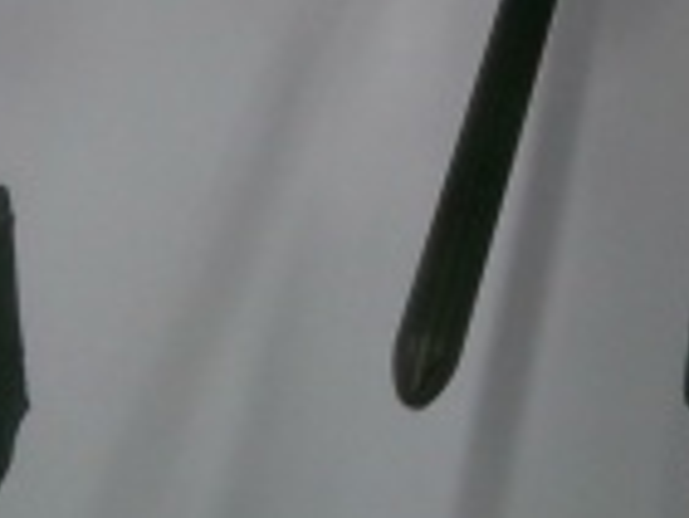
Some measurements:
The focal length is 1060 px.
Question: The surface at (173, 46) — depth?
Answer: approximately 20.8 centimetres

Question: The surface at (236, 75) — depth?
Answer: approximately 20.7 centimetres

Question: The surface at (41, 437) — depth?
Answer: approximately 17.9 centimetres

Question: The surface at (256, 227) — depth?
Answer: approximately 19.5 centimetres

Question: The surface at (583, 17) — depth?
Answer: approximately 21.6 centimetres

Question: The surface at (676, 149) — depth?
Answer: approximately 20.6 centimetres

